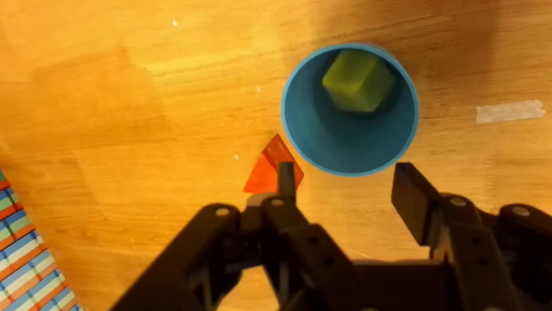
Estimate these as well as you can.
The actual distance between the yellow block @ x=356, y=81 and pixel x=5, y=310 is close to 55 cm.
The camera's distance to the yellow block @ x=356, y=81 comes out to 21 cm.
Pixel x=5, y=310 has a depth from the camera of 48 cm.
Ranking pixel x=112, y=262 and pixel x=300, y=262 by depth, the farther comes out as pixel x=112, y=262.
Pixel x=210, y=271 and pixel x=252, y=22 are 22 cm apart.
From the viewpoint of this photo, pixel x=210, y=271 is 10 cm away.
